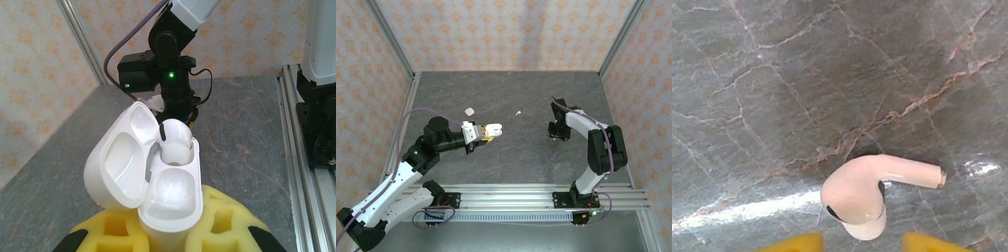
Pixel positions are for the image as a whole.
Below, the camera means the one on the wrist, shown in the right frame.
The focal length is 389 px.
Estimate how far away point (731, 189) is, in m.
0.11
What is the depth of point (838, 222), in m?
0.12
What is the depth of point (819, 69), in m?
0.10
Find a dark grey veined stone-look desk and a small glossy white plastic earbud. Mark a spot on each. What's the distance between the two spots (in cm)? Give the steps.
Dark grey veined stone-look desk: at (739, 18), depth ≈ 9.6 cm
Small glossy white plastic earbud: at (858, 193), depth ≈ 10.0 cm
Gap in the image plane ≈ 5.3 cm
Depth gap = 10.0 - 9.6 = 0.4 cm
Straight-line distance = sqrt(gap in the image plane^2 + depth gap^2) = sqrt(5.3^2 + 0.4^2) = 5.3 cm
